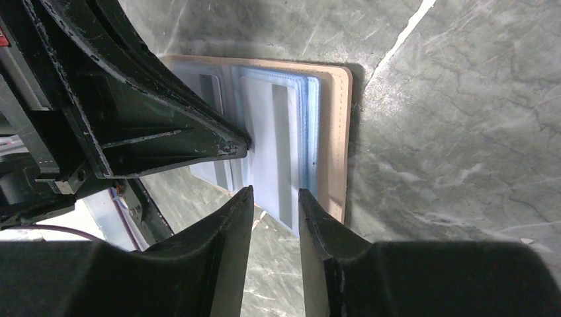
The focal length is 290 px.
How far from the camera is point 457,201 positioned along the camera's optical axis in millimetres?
115

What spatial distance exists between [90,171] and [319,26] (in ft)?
0.485

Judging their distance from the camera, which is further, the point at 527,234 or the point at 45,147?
the point at 45,147

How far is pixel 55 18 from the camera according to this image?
0.115 m

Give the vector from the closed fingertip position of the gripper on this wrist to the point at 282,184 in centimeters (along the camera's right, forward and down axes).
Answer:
(0.4, 2.0, -0.3)

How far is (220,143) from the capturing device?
0.176 meters

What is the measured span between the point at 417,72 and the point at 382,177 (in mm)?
50

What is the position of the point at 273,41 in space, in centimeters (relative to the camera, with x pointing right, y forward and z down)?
(-0.6, 15.2, -6.1)

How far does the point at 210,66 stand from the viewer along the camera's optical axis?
0.616ft

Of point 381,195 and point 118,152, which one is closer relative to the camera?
point 381,195

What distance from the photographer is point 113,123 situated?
0.161m

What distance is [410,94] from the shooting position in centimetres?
11.4

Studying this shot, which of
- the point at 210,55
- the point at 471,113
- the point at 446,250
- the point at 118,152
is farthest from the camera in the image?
the point at 210,55

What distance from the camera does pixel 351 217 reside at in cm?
15.7

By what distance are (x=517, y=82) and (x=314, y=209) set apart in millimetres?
79

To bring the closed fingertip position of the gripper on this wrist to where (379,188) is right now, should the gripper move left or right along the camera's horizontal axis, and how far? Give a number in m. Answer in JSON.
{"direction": "right", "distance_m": 0.051}

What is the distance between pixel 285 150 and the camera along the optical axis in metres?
0.158

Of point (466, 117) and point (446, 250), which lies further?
point (466, 117)

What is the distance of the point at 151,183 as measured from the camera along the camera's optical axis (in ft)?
1.223

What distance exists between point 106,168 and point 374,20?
0.513ft

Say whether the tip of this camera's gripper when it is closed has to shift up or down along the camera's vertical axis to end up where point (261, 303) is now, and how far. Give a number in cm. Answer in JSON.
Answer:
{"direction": "down", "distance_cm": 12.0}

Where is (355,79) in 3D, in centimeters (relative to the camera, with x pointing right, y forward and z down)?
(3.1, 12.8, -3.5)

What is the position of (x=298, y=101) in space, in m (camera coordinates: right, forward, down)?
(0.006, 0.140, -0.027)

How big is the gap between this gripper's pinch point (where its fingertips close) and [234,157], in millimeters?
47

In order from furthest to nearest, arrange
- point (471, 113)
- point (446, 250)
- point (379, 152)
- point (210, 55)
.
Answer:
point (210, 55) → point (379, 152) → point (471, 113) → point (446, 250)

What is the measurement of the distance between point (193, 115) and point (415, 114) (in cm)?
11.3

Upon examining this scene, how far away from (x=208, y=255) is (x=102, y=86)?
0.127m
